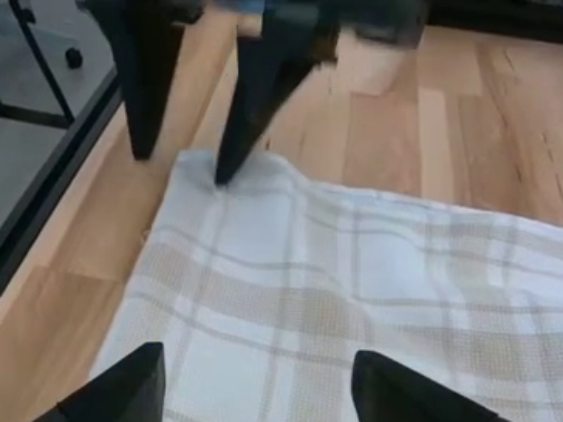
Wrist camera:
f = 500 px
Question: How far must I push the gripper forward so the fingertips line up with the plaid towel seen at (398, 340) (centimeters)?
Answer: Roughly 9.4 centimeters

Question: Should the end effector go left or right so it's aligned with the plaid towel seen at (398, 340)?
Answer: Right

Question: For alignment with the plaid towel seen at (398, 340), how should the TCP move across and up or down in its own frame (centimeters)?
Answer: Right 6.7 centimeters, down 4.3 centimeters

